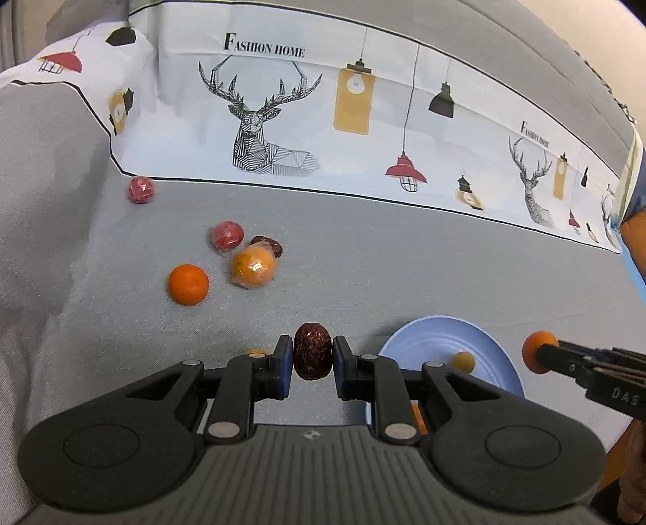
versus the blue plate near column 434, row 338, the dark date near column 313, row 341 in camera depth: closer
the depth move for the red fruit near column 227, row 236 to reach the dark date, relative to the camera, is closer
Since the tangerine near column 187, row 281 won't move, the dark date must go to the left in the image to meet it.
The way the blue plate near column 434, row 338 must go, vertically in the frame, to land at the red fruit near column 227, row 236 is up.
